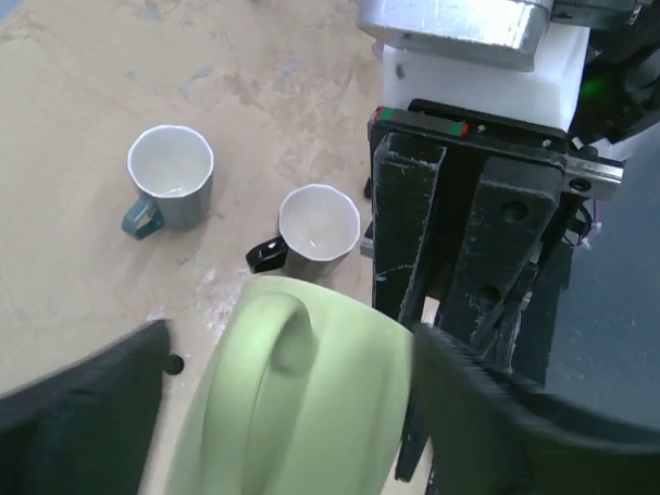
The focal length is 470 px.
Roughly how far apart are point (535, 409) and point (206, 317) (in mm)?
470

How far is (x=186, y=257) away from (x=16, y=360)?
0.198 m

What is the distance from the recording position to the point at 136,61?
0.619 metres

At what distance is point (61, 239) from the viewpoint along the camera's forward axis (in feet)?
1.673

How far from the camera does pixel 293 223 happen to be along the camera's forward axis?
1.522ft

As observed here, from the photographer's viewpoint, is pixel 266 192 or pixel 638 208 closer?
pixel 266 192

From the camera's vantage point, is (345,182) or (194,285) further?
(345,182)

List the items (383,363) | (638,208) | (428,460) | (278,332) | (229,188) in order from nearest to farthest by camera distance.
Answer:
(278,332)
(383,363)
(428,460)
(229,188)
(638,208)

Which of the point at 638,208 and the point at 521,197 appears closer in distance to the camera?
the point at 521,197

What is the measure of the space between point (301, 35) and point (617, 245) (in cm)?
55.2

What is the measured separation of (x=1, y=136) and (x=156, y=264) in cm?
24.4

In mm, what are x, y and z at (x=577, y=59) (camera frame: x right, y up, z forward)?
(69, 53, 133)

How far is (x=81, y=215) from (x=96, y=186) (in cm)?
4.1

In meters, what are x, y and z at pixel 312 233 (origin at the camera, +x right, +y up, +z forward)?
(-0.018, 0.014, 0.469)

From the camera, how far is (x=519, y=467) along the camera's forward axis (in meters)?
0.070

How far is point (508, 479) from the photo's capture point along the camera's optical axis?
7.4 centimetres

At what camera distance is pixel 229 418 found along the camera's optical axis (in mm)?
115

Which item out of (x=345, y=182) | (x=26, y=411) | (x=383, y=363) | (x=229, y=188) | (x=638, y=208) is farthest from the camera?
(x=638, y=208)

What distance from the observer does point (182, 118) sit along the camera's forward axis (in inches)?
23.73

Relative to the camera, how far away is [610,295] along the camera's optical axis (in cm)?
64.1

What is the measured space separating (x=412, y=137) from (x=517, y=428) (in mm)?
96

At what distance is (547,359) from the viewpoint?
582mm

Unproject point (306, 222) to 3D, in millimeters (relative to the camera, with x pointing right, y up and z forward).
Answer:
(-25, 25, 473)
